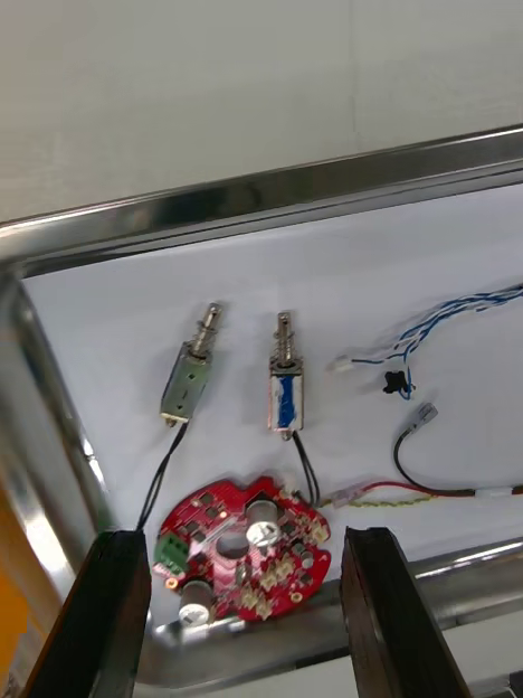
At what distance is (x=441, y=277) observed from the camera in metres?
0.197

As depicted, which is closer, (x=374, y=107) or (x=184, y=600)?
(x=374, y=107)

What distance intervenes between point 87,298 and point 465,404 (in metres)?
0.188

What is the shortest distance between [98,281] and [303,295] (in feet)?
0.276

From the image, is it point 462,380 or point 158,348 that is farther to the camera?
point 462,380

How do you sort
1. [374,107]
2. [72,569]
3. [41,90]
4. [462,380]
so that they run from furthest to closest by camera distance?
1. [462,380]
2. [72,569]
3. [374,107]
4. [41,90]

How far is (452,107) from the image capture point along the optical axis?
0.561ft

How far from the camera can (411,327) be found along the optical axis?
20.4 cm

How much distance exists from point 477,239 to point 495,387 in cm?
7.9

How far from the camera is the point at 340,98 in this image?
16.3cm

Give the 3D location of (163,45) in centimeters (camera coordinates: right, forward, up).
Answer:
(-3.4, 14.6, 10.5)

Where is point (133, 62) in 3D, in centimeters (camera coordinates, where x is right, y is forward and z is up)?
(-4.4, 14.7, 9.9)

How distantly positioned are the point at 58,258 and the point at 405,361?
0.158 m

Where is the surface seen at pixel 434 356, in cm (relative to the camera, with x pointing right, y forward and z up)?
(8.3, 21.3, -0.3)

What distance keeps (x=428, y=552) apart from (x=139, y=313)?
222 mm

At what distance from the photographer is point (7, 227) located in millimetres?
134

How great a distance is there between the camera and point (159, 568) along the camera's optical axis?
9.16 inches

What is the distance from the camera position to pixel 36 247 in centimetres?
13.8

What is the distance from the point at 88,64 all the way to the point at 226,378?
0.131 meters

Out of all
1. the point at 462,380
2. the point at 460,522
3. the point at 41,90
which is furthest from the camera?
the point at 460,522

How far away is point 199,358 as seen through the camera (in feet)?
0.596

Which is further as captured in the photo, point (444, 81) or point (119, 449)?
point (119, 449)

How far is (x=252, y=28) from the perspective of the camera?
0.149 metres
